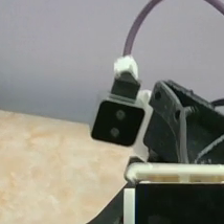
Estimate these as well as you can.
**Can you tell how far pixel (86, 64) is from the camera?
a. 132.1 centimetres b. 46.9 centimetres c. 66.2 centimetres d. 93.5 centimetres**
d. 93.5 centimetres

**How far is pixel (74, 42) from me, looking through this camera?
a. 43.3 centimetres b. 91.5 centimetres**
b. 91.5 centimetres

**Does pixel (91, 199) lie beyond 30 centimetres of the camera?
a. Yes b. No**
a. Yes

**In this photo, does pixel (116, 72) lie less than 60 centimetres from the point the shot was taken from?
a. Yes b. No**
a. Yes

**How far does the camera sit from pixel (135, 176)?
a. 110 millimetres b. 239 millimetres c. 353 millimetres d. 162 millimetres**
a. 110 millimetres

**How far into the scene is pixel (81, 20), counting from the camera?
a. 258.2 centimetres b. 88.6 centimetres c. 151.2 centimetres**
b. 88.6 centimetres

